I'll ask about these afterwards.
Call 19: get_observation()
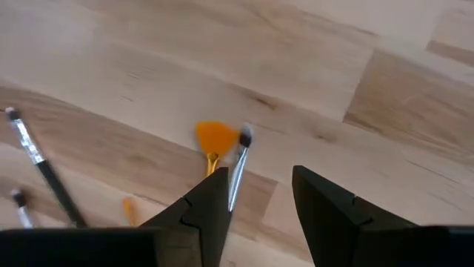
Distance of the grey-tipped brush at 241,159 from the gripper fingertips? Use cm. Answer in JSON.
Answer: {"estimate_cm": 3.0}
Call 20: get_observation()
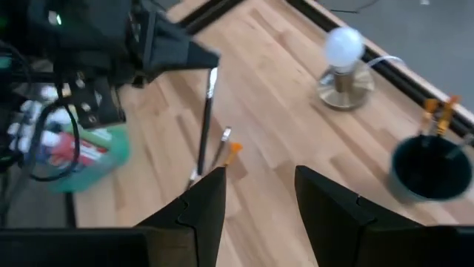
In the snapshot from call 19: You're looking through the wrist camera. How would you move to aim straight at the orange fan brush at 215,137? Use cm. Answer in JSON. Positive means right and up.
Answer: {"right_cm": -2.5, "up_cm": 0.6}
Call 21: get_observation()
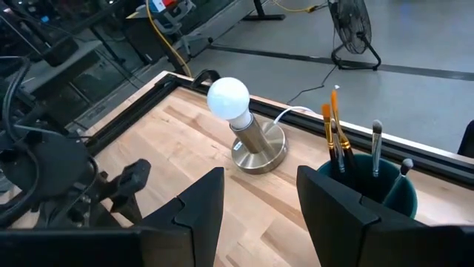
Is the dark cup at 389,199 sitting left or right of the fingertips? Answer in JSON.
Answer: {"estimate": "right"}
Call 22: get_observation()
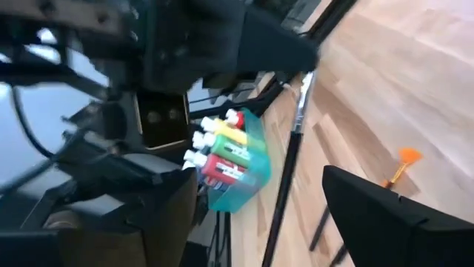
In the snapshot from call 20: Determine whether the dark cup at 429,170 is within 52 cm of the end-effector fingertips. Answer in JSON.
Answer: {"estimate": true}
